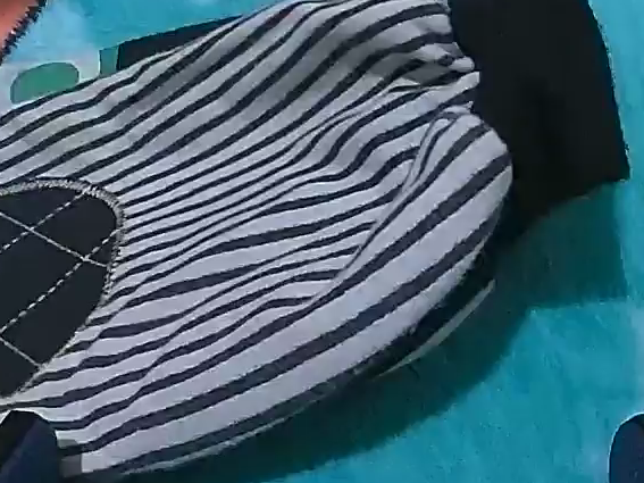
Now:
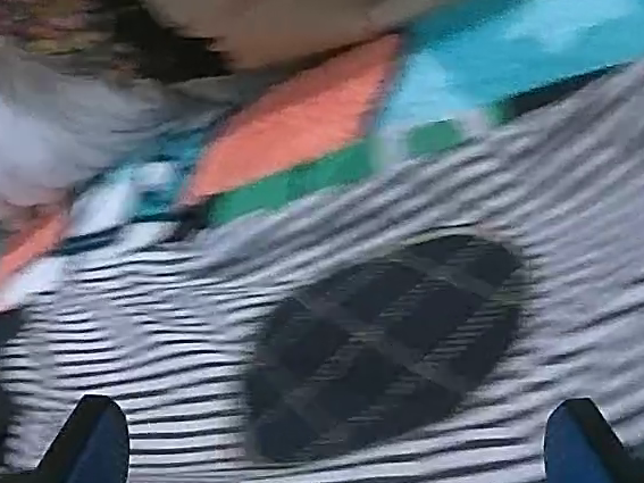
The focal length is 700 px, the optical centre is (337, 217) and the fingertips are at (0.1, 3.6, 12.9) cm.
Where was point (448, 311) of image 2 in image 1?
[37, 272]
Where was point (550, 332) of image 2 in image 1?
[128, 300]
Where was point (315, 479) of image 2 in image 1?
out of view
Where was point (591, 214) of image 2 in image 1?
[191, 172]
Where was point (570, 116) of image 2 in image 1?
[182, 62]
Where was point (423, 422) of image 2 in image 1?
out of view
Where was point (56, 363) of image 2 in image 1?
out of view
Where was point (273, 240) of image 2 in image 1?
out of view
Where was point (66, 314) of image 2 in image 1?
out of view
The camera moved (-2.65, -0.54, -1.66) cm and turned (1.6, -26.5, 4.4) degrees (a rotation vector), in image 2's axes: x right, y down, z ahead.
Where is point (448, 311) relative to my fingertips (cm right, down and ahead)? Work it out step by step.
Same point in image 1: (37, 272)
Lens distortion: too large to triangulate
Estimated depth ~ 19.6 cm
Right of the camera = (x - centre x) * depth / focal length = (448 - 337) * 19.6 / 700 = 3.1 cm
Down from the camera = (y - centre y) * depth / focal length = (311 - 217) * 19.6 / 700 = 2.6 cm
Offset = (right, down, depth) - fingertips = (3.1, 2.6, 19.6) - (0.1, 3.6, 12.9) = (3.0, -1.0, 6.7) cm
Is that point where the fingertips would close? no
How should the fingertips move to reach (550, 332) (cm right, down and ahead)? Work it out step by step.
Same point in image 1: (128, 300)
Lens distortion: too large to triangulate
Estimated depth ~ 16.0 cm
Right of the camera ~ 5.1 cm
Down from the camera ~ 2.7 cm
Offset = (right, down, depth) - fingertips = (5.1, 2.7, 16.0) - (0.1, 3.6, 12.9) = (5.0, -0.9, 3.1) cm
Is that point where the fingertips would close? no
